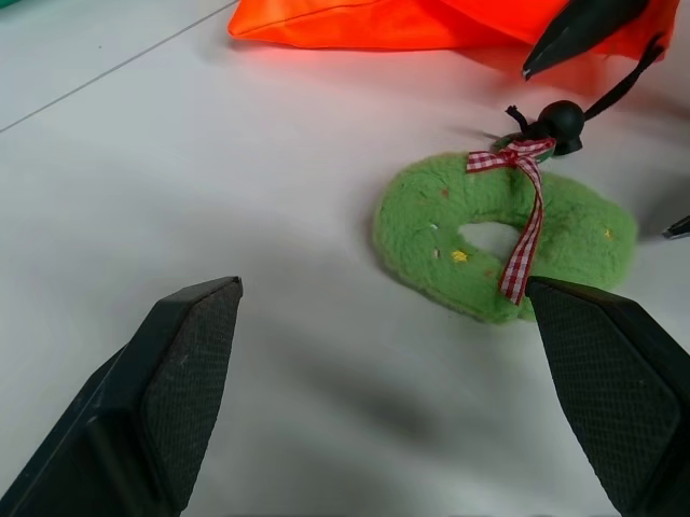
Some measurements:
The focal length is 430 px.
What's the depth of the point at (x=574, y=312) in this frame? ~8 cm.
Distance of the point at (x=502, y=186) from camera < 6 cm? No.
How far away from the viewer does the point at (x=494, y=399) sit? ~11 cm.
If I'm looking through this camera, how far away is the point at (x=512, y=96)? ~19 cm.
